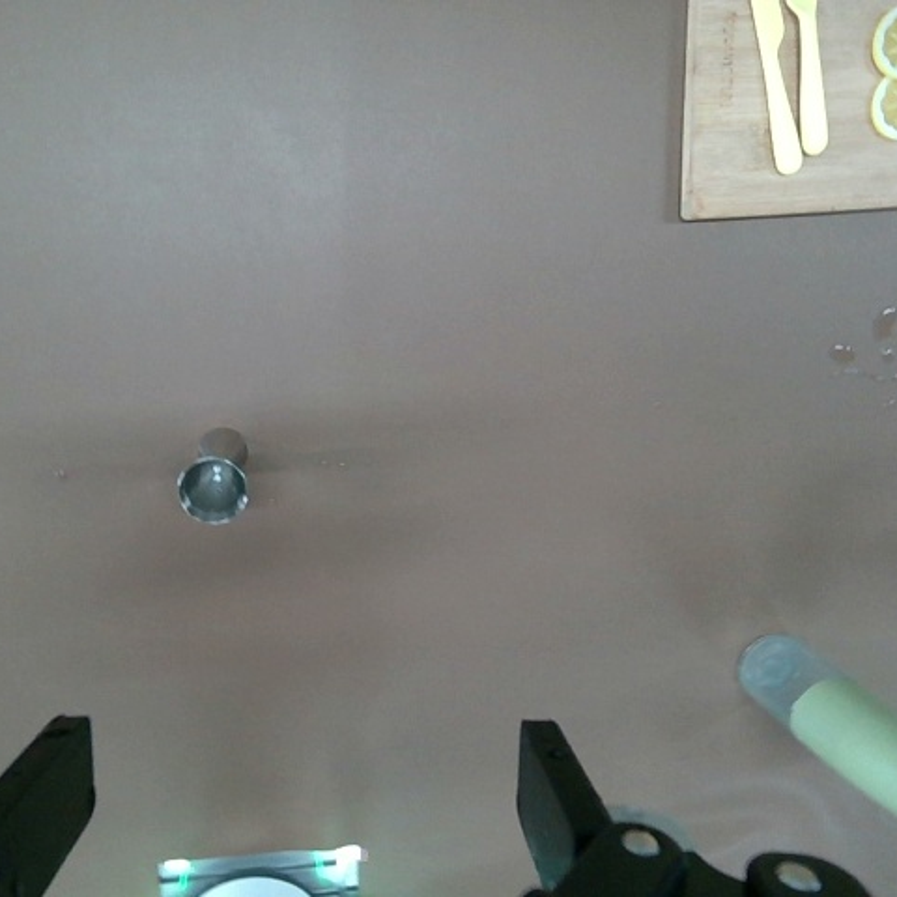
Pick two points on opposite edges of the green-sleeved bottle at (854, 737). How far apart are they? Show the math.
True span: about 6.8 cm
Opposite edges: (832, 767), (881, 704)
Span in pixels = sqrt((881 - 832)^2 + (767 - 704)^2) = 80 px
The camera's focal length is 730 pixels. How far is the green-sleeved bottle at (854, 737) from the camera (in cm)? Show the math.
Distance = focal length * true span / span in pixels = 730 * 6.8 / 80 = 62.0 cm
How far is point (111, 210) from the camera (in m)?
0.549
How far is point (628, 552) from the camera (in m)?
0.680
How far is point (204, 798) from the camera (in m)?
0.691
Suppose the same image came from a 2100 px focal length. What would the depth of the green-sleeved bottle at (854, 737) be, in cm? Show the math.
Distance = focal length * true span / span in pixels = 2100 * 6.8 / 80 = 178.5 cm
